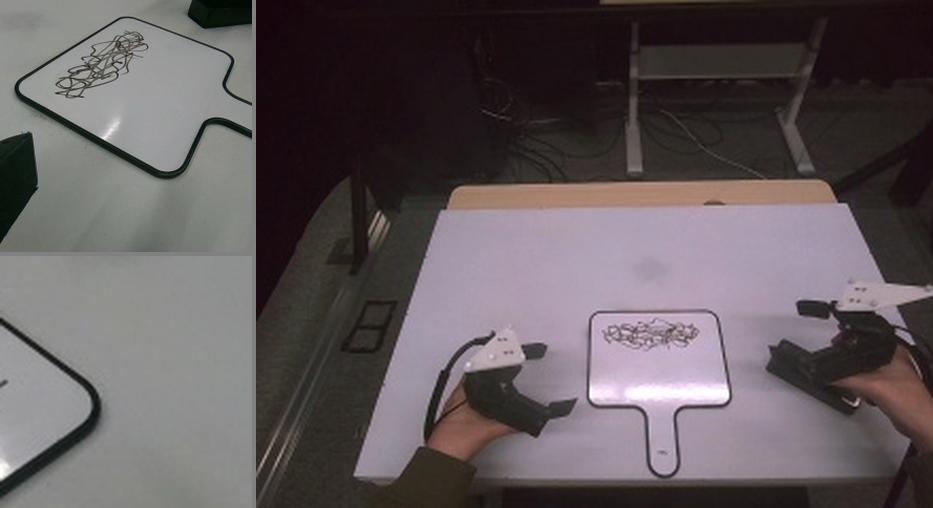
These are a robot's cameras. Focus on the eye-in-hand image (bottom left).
sensor-to-spot at <79, 301> distance (cm) = 29
measured distance the spot at <79, 301> to the spot at <139, 363> (cm) = 5
farther from lens, the spot at <172, 400> or the spot at <11, 498> = spot at <172, 400>
the spot at <136, 270> observed depth (cm) = 31
farther from lens, the spot at <139, 363> or the spot at <227, 483> = spot at <139, 363>
the spot at <99, 288> range from camera (cm) = 30
the spot at <172, 400> / the spot at <11, 498> distance (cm) = 8
